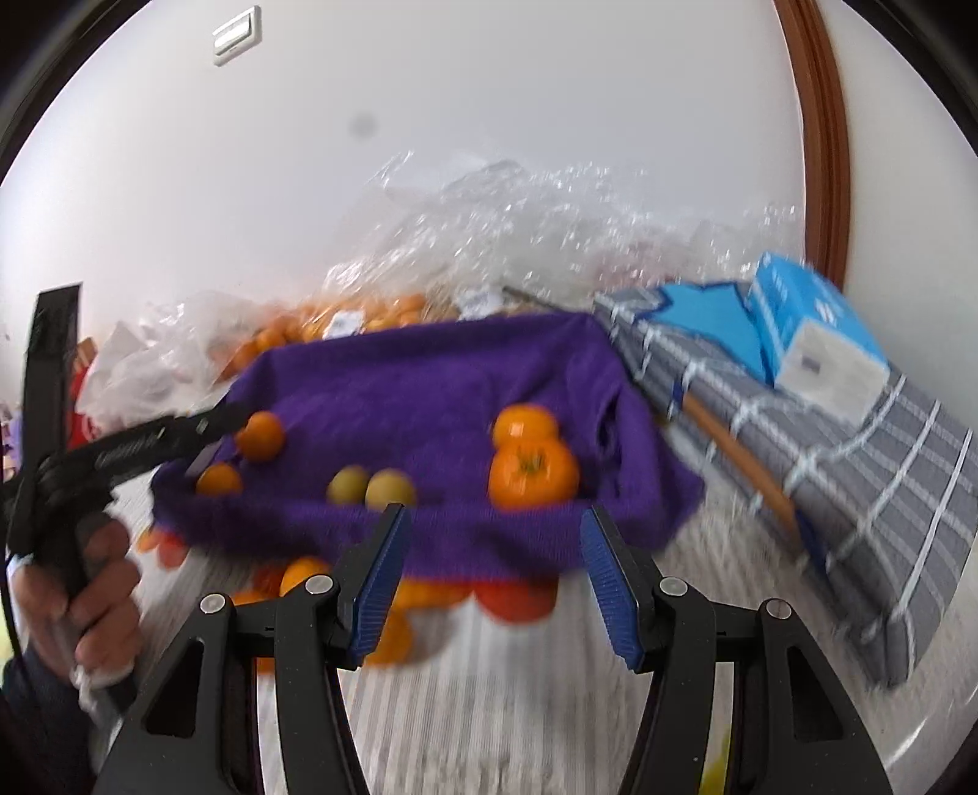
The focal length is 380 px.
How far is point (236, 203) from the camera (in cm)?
39.1
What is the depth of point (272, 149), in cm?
35.0
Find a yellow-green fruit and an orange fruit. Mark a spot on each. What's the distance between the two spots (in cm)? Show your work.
Yellow-green fruit: pixel (389, 487), depth ≈ 18.4 cm
Orange fruit: pixel (260, 440), depth ≈ 23.5 cm
Offset across the image ≈ 11.9 cm
Depth offset = 23.5 - 18.4 = 5.1 cm
Total distance = √(offset across the image² + depth offset²) = √(11.9² + 5.1²) = 12.9 cm
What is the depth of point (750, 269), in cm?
34.7
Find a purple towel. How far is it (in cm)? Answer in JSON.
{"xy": [415, 399], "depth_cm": 28.5}
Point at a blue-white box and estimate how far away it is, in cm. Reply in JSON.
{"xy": [796, 337], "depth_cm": 17.4}
